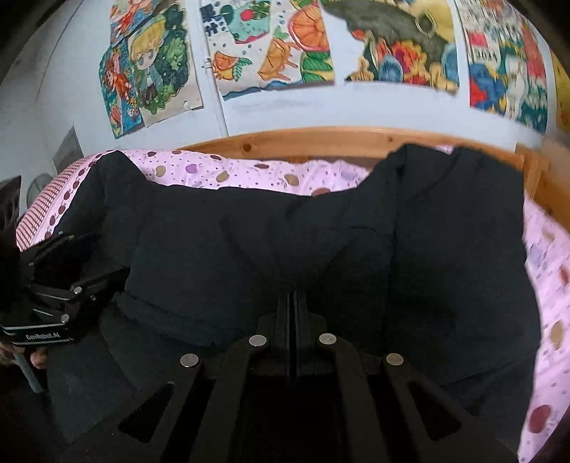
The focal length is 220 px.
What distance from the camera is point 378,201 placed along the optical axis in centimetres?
12.2

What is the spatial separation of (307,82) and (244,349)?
1.480ft

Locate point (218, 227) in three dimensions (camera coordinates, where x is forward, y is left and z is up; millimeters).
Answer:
(131, 42, 8)

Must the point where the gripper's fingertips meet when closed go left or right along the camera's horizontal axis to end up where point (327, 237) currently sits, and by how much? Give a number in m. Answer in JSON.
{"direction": "right", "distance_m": 0.021}

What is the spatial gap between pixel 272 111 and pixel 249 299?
16.94 inches

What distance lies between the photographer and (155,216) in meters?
0.142

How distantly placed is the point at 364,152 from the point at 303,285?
0.321 meters

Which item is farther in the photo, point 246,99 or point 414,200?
point 246,99

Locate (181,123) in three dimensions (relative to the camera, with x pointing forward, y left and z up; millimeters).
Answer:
(487, 290, 321)

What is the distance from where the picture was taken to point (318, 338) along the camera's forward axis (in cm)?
7.6

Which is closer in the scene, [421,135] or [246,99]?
[421,135]

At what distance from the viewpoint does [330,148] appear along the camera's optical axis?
36.8cm

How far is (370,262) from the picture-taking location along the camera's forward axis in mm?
112

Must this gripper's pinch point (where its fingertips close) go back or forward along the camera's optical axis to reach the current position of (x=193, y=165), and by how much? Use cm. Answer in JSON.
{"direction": "forward", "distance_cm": 14.2}

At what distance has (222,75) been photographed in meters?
0.374

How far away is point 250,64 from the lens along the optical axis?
347mm

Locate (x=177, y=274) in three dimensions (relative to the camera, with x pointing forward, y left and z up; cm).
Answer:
(12.3, 6.8, -2.1)

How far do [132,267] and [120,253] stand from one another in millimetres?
28

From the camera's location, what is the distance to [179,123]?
49.1cm

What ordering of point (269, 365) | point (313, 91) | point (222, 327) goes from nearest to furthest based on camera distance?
1. point (269, 365)
2. point (222, 327)
3. point (313, 91)

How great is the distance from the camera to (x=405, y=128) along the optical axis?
0.345 m

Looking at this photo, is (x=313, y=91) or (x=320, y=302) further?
(x=313, y=91)

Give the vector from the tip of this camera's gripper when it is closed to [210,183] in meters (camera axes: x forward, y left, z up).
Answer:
(0.110, 0.090, 0.102)

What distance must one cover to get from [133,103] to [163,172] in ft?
1.667

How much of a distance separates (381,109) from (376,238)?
363 mm

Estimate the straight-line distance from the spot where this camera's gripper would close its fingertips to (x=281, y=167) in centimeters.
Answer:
17.7

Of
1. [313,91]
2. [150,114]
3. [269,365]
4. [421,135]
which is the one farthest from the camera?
[150,114]
